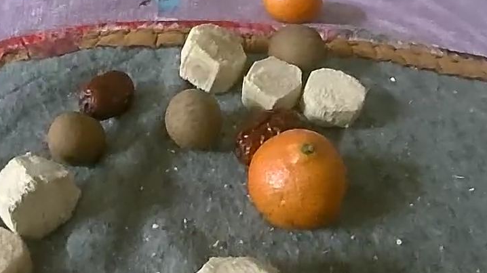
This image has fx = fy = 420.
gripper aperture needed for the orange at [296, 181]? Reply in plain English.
The orange at [296, 181] is approximately 33mm in width.
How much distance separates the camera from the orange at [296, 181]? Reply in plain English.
The orange at [296, 181] appears at a camera distance of 130mm.
